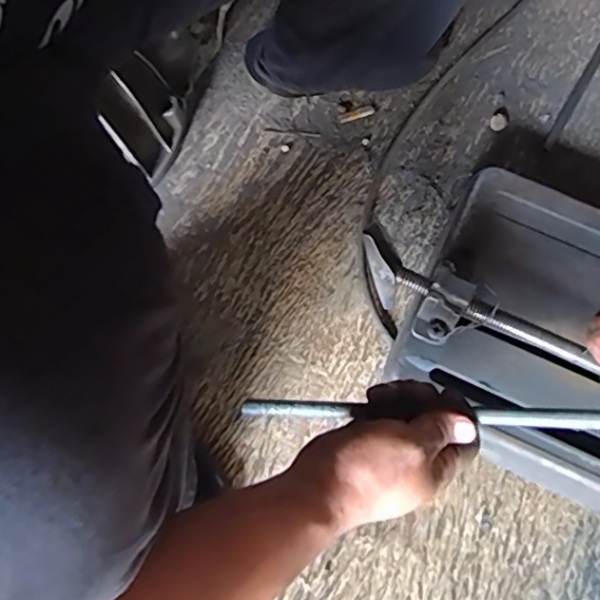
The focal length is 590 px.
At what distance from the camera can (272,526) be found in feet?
1.111

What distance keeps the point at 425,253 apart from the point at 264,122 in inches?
9.41

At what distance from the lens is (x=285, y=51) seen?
0.565 meters

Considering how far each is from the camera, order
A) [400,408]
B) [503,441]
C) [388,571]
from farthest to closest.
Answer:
1. [388,571]
2. [503,441]
3. [400,408]

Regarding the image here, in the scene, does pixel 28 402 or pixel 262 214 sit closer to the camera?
pixel 28 402

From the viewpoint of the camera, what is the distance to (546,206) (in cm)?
54.4

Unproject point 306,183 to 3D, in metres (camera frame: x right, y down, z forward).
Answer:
(0.009, -0.131, 0.641)

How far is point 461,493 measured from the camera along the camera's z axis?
0.552 m

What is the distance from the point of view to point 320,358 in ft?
1.943

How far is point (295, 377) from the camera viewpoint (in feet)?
1.936

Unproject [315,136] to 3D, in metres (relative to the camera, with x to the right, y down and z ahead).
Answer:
(0.018, -0.187, 0.654)

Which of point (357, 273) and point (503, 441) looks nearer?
point (503, 441)

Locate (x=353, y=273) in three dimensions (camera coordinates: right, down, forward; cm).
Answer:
(5.7, -2.9, 61.0)

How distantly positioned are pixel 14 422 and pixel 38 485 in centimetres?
1.7

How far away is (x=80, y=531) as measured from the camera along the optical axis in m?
0.172

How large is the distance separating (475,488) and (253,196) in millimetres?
369

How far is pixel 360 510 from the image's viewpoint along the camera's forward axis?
1.189 feet

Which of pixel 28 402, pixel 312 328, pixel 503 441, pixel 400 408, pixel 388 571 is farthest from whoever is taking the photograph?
pixel 312 328

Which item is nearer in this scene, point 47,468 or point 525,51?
point 47,468

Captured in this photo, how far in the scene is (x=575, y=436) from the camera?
498mm

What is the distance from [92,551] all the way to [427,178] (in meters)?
0.534

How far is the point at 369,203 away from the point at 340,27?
203 mm

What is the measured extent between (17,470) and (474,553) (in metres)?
0.482
